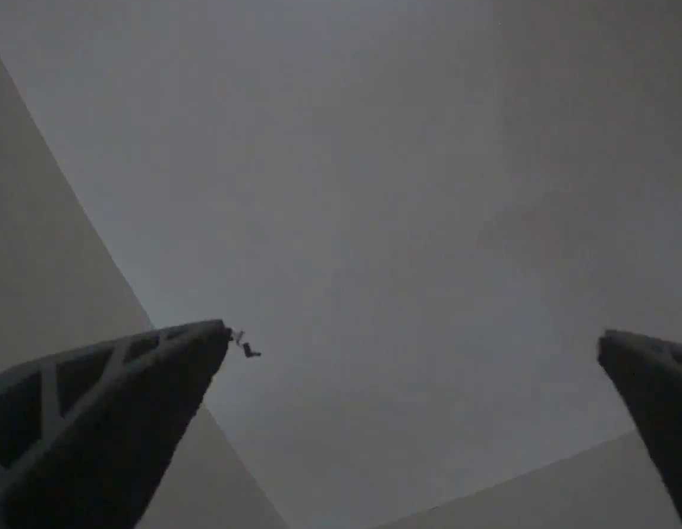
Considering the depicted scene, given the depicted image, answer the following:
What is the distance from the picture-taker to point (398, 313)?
0.557 m

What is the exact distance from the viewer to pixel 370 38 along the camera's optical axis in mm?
464

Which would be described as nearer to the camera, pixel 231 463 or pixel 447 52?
pixel 447 52

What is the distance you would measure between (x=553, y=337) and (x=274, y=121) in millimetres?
329

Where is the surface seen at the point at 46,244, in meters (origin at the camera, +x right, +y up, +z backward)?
(-0.259, 0.014, -0.514)

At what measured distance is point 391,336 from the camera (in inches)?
22.34

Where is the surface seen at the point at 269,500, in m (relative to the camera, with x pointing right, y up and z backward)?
(-0.081, -0.264, -0.671)

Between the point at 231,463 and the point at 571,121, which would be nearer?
the point at 571,121

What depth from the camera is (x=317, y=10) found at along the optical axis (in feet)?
1.517

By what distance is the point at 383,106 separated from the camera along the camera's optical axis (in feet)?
1.588

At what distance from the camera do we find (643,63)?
17.09 inches

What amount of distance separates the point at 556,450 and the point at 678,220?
0.270 meters

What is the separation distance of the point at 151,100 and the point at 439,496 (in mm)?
498

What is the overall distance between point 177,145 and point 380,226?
0.656 ft

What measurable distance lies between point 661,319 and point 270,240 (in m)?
0.376

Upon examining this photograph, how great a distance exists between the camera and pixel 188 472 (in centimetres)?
57.7

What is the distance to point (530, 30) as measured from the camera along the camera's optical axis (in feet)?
1.444

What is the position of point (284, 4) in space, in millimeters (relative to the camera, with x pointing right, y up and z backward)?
(-51, 216, -465)

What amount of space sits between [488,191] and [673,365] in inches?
16.71

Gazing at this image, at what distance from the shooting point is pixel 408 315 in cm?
55.6
